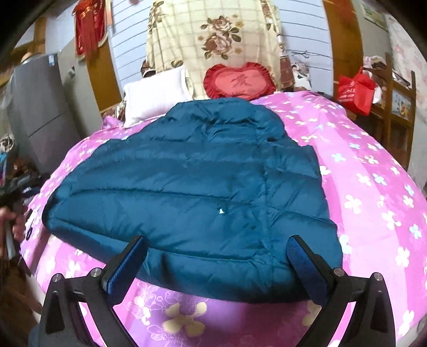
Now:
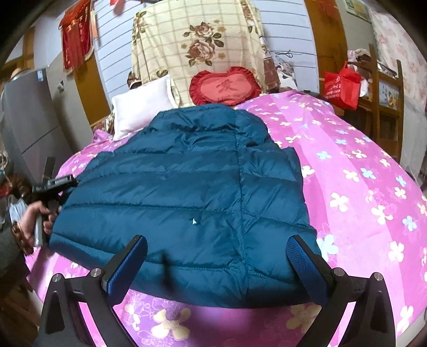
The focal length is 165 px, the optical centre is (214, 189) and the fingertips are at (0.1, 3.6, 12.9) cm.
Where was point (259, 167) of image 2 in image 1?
[281, 162]
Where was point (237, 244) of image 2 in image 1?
[262, 236]
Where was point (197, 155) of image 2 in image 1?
[218, 146]
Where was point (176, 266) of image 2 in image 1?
[201, 257]
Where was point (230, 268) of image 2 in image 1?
[256, 260]
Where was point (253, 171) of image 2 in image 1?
[276, 166]
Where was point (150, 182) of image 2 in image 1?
[172, 170]
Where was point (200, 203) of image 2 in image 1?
[227, 193]
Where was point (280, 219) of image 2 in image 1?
[304, 213]
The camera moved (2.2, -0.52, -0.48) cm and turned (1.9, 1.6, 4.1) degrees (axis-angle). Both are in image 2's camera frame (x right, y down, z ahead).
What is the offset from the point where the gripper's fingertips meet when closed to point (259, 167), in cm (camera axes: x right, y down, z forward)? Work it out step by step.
In image 1: (281, 162)
Lens distortion: too large to triangulate
Depth ≈ 19.7 cm
Right of the camera = (x - centre x) * depth / focal length = (259 - 214) * 19.7 / 165 = 5.4 cm
Down from the camera = (y - centre y) * depth / focal length = (167 - 189) * 19.7 / 165 = -2.6 cm
Offset = (right, down, depth) - fingertips = (5.4, -2.6, 19.7) - (0.1, 3.6, 12.9) = (5.3, -6.2, 6.8) cm
Would the fingertips close on that exact spot? no
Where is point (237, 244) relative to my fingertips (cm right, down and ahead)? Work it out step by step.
In image 1: (262, 236)
Lens distortion: too large to triangulate
Depth ≈ 13.2 cm
Right of the camera ≈ 1.9 cm
Down from the camera ≈ 4.6 cm
Offset = (right, down, depth) - fingertips = (1.9, 4.6, 13.2) - (0.1, 3.6, 12.9) = (1.8, 1.0, 0.3) cm
Would the fingertips close on that exact spot? yes
